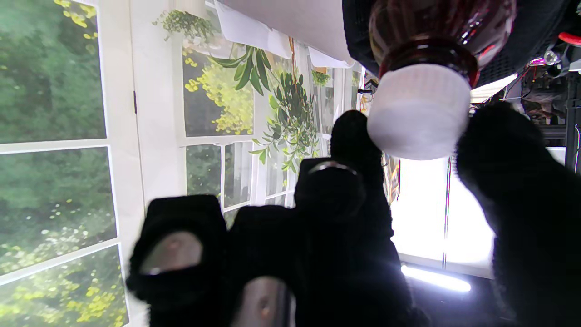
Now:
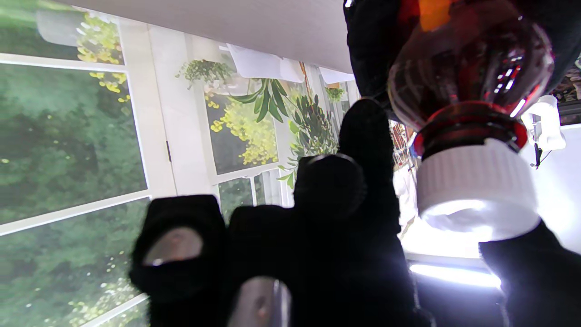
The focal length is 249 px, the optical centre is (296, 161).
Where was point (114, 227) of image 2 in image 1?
[63, 172]
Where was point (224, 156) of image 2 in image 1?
[196, 119]
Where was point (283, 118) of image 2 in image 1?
[264, 91]
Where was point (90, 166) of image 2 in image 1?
[42, 102]
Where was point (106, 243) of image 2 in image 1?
[53, 188]
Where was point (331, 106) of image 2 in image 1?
[314, 90]
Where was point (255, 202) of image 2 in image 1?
[223, 172]
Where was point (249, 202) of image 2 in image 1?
[217, 171]
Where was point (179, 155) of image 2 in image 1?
[146, 108]
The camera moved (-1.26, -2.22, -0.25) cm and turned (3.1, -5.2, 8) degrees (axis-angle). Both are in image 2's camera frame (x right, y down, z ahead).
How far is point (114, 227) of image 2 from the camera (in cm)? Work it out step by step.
Match in image 1: (63, 172)
Lens distortion: small
With the camera's turn undone = (63, 172) rotated by (-3.1, 5.2, -8) degrees = (105, 213)
Parallax in y = 213 - 227 = -14 px
Pixels from centre = 213 - 161 = 52 px
Depth = (focal length * move down - pixels from centre * move ahead) / parallax = (249 * (-2.22) - 52 * (-0.25)) / (-14) = (-552.78 - (-13)) / (-14) = -539.78 / (-14) = 38.6 cm
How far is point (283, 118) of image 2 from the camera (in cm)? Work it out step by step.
Match in image 1: (264, 91)
Lens distortion: small
With the camera's turn undone = (264, 91) rotated by (-3.1, 5.2, -8) degrees = (279, 109)
Parallax in y = 109 - 118 = -9 px, too small to triangulate
Estimated depth ≈ 70.8 cm
